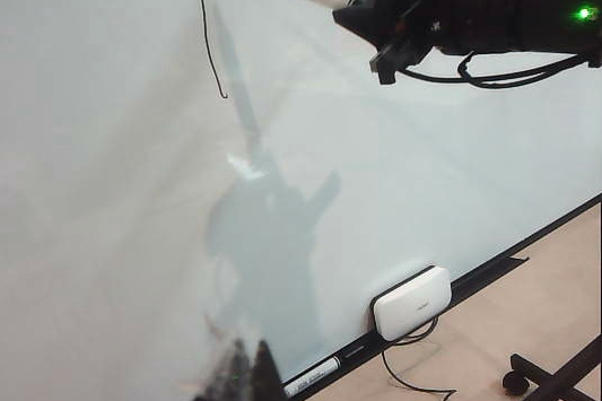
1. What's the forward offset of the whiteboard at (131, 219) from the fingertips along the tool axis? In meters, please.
It's 0.348 meters.
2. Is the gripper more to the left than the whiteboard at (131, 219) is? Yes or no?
No
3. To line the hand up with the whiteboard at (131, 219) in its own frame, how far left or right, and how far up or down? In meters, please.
You'd move 0.159 meters to the left and 0.225 meters down.
